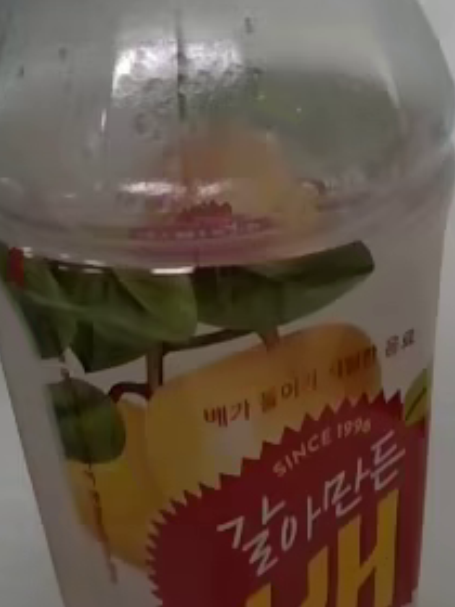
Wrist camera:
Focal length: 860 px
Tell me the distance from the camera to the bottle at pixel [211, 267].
9.2 cm.

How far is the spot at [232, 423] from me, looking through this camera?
10.4 cm.

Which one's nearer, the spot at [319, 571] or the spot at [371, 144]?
The spot at [371, 144].

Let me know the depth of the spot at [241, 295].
9.4 cm.

